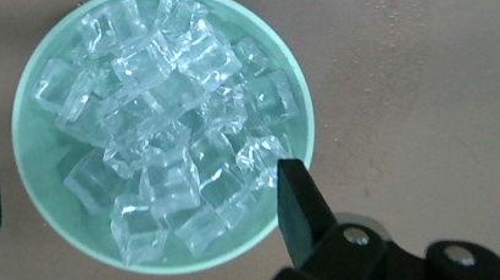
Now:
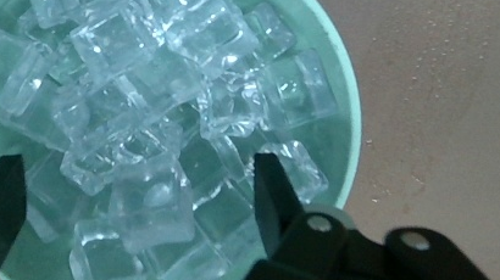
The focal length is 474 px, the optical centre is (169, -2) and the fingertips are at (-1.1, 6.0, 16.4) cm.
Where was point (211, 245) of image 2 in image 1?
[212, 210]
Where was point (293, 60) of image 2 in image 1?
[268, 77]
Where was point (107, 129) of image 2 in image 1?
[136, 130]
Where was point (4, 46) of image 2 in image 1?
[62, 72]
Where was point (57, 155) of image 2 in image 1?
[100, 150]
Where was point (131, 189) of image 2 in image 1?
[154, 173]
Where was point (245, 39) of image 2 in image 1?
[232, 64]
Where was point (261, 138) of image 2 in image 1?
[247, 134]
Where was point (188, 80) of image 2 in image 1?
[193, 94]
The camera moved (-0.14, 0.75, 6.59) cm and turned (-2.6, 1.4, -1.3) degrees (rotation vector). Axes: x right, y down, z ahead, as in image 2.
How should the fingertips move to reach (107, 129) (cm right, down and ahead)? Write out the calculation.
Same point in image 1: (136, 130)
Lens distortion: small
With the camera's turn undone = (136, 130) rotated by (2.6, -1.4, 1.3) degrees = (122, 106)
Disparity in y = 106 − 129 = -23 px
Pixels from centre = 106 − (-2) = 108 px
Depth = (focal length × move down − pixels from centre × move ahead) / disparity = (474 × 0.75 − 108 × 6.59) / (-23) = (355.5 − 711.72) / (-23) = -356.22 / (-23) = 15.5 cm
Right of the camera = (x − centre x) × depth / focal length = (107 − 169) × 15.5 / 474 = -2.0 cm
Down from the camera = (y − centre y) × depth / focal length = (129 − (-2)) × 15.5 / 474 = 4.3 cm
From the fingertips = (right, down, depth) − fingertips = (-2.0, 4.3, 15.5) − (-1.1, 6.0, 16.4) = (-0.9, -1.7, -0.9) cm
Between the fingers? maybe
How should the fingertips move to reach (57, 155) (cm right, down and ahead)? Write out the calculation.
Same point in image 1: (100, 150)
Lens distortion: small
With the camera's turn undone = (100, 150) rotated by (2.6, -1.4, 1.3) degrees = (86, 125)
Disparity in y = 125 − 155 = -30 px
Pixels from centre = 125 − (-2) = 127 px
Depth = (focal length × move down − pixels from centre × move ahead) / disparity = (474 × 0.75 − 127 × 6.59) / (-30) = (355.5 − 836.93) / (-30) = -481.43 / (-30) = 16.0 cm
Right of the camera = (x − centre x) × depth / focal length = (57 − 169) × 16.0 / 474 = -3.8 cm
Down from the camera = (y − centre y) × depth / focal length = (155 − (-2)) × 16.0 / 474 = 5.3 cm
From the fingertips = (right, down, depth) − fingertips = (-3.8, 5.3, 16.0) − (-1.1, 6.0, 16.4) = (-2.7, -0.7, -0.4) cm
Between the fingers? maybe
